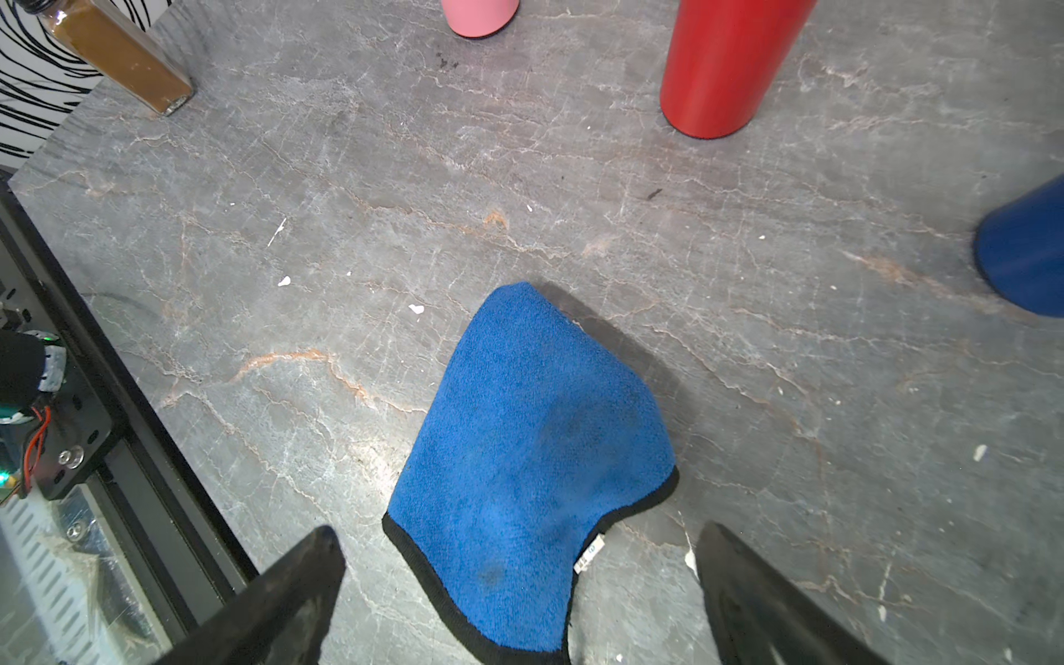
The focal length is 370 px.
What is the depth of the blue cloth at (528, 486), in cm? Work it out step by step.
Physical size ≈ 11.5 cm
Opposite edges: (423, 424), (604, 532)
Size in pixels = √((604 − 423)² + (532 − 424)²) = 211 px
Depth = focal length × physical size / size in pixels = 370 × 11.5 / 211 = 20.2 cm
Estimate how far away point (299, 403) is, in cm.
26.7
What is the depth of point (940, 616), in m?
0.176
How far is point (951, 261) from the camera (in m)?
0.209
